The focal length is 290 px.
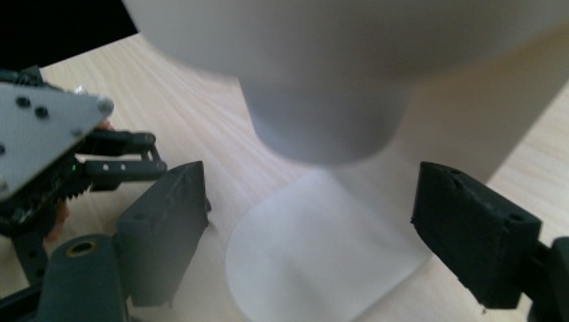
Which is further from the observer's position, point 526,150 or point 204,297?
point 526,150

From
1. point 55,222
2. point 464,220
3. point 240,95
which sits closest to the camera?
point 464,220

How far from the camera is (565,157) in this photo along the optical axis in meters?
0.240

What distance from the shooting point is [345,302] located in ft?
0.574

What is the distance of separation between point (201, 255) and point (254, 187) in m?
0.067

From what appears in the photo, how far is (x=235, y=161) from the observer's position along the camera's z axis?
26.4 centimetres

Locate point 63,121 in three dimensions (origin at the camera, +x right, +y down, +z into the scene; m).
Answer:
(-0.102, -0.018, 0.134)

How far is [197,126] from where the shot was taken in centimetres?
29.8

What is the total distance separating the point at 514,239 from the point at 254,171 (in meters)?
0.206

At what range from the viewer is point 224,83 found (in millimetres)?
344

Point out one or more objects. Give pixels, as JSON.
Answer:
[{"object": "lowest cup", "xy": [329, 121]}]

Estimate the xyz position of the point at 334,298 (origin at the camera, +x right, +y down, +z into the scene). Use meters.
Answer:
(0.031, 0.084, 0.177)

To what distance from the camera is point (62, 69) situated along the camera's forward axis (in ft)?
1.294

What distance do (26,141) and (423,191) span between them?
0.161 meters

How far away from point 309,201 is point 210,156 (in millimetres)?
106

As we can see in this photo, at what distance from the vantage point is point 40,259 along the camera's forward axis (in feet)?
0.466

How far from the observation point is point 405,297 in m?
0.180

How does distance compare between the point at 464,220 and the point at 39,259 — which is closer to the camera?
the point at 464,220
